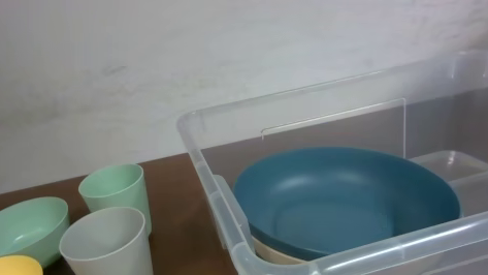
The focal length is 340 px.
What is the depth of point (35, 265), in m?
0.331
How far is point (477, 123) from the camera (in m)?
0.428
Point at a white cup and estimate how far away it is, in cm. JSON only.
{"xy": [104, 243], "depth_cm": 33.2}
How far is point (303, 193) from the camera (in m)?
0.398
